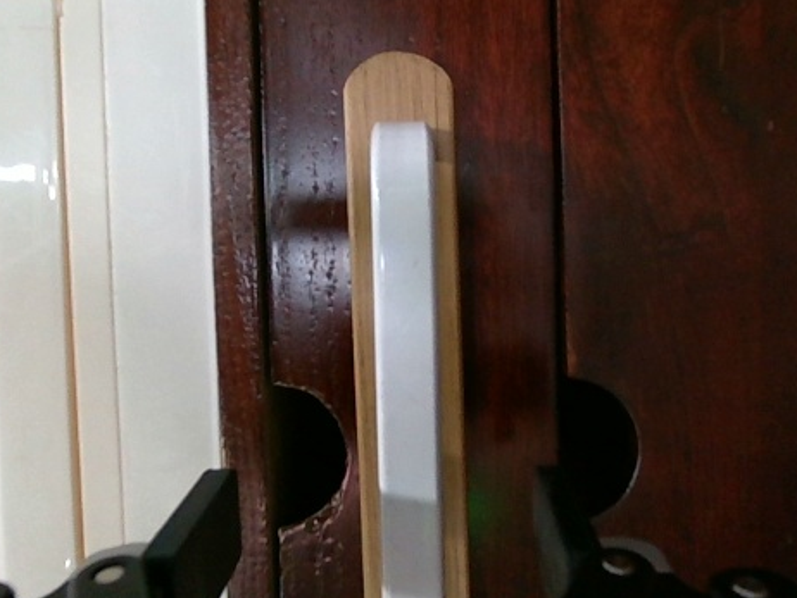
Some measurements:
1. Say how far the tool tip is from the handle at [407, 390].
23 millimetres
